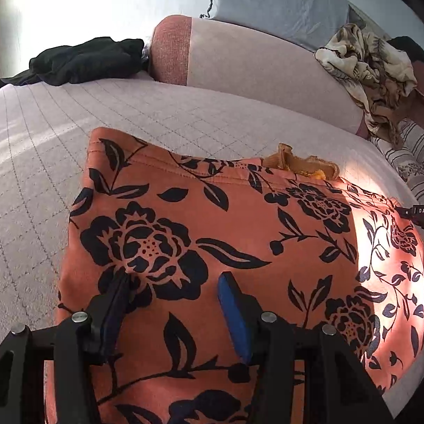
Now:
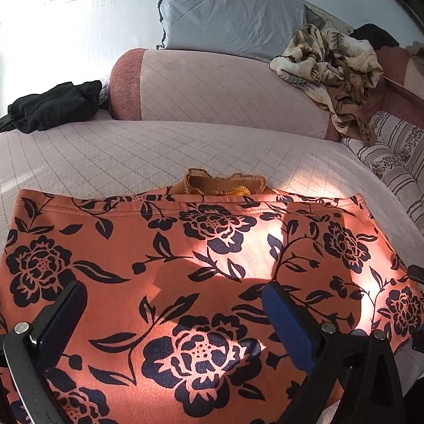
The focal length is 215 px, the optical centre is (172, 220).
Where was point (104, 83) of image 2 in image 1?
[146, 44]
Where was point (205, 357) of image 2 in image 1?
[354, 335]
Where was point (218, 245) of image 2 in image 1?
[332, 226]
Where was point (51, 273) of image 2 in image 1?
[166, 260]
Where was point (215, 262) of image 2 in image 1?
[335, 241]
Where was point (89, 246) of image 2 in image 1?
[208, 219]
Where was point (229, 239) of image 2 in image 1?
[338, 220]
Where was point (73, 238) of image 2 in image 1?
[180, 208]
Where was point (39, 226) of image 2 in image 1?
[127, 185]
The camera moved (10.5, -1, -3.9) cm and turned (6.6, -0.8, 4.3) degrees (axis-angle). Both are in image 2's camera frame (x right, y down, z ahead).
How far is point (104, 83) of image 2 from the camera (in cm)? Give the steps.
In image 1: (146, 44)
Lens distortion: too large to triangulate
Estimated depth ~ 53.7 cm
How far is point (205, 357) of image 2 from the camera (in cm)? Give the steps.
In image 1: (354, 335)
Lens distortion: too large to triangulate
Estimated depth ~ 11.6 cm
